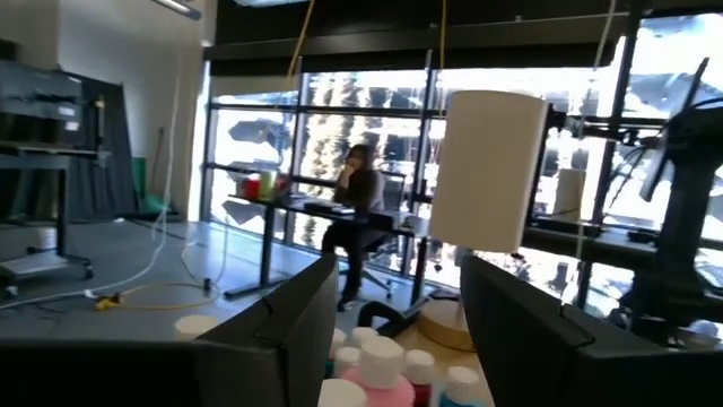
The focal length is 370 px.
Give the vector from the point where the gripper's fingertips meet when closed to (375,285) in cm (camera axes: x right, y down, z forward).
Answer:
(8.3, 66.3, 308.3)

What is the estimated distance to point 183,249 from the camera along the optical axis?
365.2 cm

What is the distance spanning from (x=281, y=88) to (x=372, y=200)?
223.4 cm

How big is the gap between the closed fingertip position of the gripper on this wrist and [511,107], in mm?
516

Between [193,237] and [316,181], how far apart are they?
1.523 m

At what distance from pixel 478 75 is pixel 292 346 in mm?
3649

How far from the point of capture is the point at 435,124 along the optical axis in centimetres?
356.3

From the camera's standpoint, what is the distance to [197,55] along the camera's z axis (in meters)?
4.593

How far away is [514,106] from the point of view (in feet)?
1.799

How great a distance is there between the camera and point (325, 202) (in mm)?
2602

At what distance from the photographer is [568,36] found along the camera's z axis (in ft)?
9.547

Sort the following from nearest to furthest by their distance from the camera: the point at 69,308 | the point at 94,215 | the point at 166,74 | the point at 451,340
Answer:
the point at 451,340
the point at 69,308
the point at 94,215
the point at 166,74

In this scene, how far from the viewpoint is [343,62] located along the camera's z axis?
3920 mm

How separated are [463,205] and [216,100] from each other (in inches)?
189.93

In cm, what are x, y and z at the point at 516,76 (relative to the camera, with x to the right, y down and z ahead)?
(133.2, -114.7, 318.9)

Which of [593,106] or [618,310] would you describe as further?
[593,106]

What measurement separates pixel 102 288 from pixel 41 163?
91.5 cm

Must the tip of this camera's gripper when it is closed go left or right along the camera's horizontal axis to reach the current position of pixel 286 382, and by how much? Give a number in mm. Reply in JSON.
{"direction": "left", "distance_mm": 23}

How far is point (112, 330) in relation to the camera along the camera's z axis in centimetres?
203.9

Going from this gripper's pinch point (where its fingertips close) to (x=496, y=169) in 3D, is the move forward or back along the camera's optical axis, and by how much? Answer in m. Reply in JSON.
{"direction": "forward", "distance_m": 0.457}

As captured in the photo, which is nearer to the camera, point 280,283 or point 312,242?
point 280,283

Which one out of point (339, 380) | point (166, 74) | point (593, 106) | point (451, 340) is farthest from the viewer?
point (166, 74)

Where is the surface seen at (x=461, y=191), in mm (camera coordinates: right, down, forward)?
(156, -25, 589)

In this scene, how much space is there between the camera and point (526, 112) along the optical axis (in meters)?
0.550

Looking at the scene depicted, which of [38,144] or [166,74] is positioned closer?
[38,144]

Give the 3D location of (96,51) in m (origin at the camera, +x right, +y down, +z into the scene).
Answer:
(-2.820, -1.636, 3.801)

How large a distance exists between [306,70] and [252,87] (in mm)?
788
